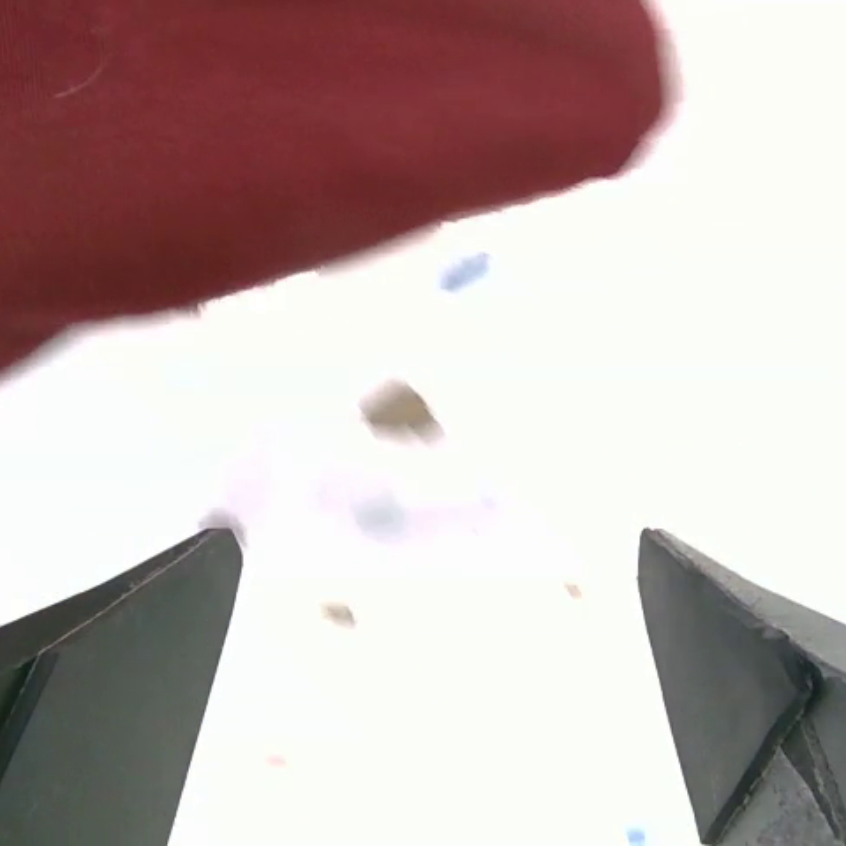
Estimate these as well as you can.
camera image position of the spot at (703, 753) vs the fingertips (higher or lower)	Lower
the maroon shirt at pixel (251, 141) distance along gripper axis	74 millimetres
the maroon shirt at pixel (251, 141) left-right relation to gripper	Left
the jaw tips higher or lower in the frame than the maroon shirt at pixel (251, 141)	Lower
